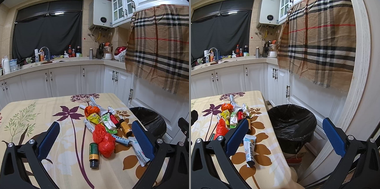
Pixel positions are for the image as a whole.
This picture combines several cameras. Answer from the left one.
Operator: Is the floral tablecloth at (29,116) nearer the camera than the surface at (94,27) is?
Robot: Yes
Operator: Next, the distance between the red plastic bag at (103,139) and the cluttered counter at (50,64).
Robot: Looks like 108.7 centimetres.
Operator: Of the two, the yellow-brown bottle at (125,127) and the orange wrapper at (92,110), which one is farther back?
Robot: The orange wrapper is further.
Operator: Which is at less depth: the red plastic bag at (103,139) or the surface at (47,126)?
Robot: The red plastic bag at (103,139) sits closer.
